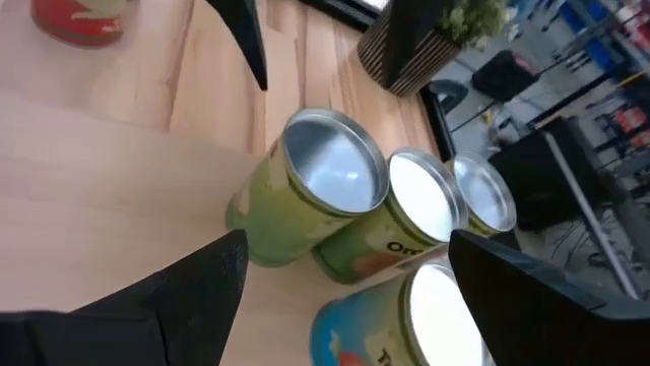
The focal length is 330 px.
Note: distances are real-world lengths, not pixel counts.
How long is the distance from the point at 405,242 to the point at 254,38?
0.486 feet

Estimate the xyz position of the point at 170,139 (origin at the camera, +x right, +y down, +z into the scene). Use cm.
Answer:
(-11.2, -3.3, 24.1)

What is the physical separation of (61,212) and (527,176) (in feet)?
7.837

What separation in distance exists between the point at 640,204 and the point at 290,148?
2987 millimetres

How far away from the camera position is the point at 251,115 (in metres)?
0.350

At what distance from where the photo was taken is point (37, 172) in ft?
0.613

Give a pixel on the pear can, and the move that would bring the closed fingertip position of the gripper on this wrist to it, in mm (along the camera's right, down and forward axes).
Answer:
(306, 191), offset (-19, -15, 53)

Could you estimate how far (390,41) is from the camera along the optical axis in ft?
0.684

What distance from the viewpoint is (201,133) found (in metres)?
0.306

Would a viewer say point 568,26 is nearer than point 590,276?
No

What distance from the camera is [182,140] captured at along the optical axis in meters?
0.246

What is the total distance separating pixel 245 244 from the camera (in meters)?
0.101

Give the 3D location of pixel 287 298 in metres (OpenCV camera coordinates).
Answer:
(-0.024, 0.079, 0.229)

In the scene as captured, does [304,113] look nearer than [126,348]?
No

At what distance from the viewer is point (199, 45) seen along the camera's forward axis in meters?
0.361

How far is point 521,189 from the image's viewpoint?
6.887 ft

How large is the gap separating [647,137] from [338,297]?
2895mm

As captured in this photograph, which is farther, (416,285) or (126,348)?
(416,285)
